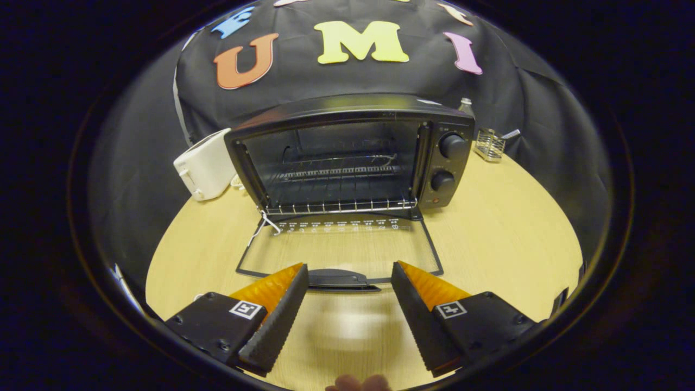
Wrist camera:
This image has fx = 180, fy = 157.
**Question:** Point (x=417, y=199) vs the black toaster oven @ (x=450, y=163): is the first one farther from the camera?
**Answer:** yes

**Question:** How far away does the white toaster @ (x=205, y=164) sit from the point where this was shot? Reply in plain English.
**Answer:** The white toaster @ (x=205, y=164) appears at a camera distance of 31.9 centimetres.

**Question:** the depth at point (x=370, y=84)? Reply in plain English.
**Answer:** The estimated depth of point (x=370, y=84) from the camera is 50.9 centimetres.

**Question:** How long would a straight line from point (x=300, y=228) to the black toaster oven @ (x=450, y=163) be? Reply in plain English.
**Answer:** Going straight from point (x=300, y=228) to the black toaster oven @ (x=450, y=163) covers 26.5 centimetres.

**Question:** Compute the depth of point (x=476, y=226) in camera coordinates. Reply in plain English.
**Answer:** Point (x=476, y=226) is at a depth of 25.6 centimetres.

